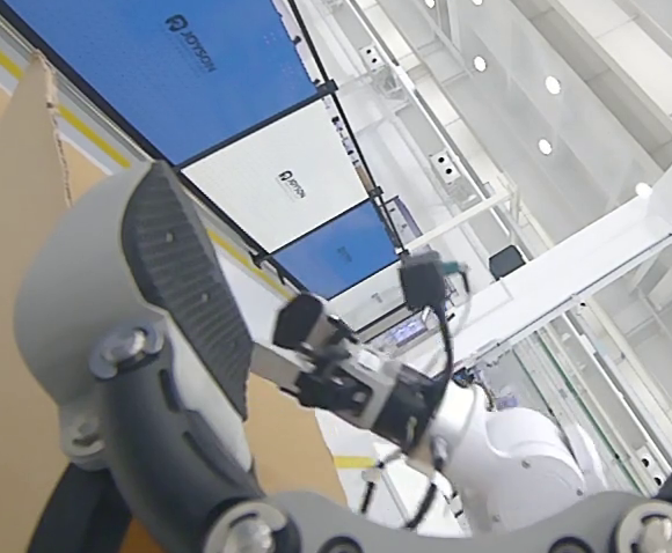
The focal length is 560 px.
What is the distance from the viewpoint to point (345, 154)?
396.9cm

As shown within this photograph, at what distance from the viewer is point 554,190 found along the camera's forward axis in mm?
9137

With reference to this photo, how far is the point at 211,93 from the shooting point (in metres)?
3.053

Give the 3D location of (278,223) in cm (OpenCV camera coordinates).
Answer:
(-43.1, -40.4, 441.4)

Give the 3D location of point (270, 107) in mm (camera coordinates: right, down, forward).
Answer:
(-395, -996, 3301)

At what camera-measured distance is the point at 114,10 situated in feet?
8.021

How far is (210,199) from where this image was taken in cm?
386.8

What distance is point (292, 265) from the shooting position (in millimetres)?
5052

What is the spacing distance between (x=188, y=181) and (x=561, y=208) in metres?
7.225

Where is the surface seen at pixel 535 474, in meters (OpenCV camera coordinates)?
(0.145, 0.147, 0.413)

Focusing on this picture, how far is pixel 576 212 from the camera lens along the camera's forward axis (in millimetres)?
8990

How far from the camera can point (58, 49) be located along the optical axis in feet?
8.275

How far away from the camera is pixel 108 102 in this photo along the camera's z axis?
113.26 inches
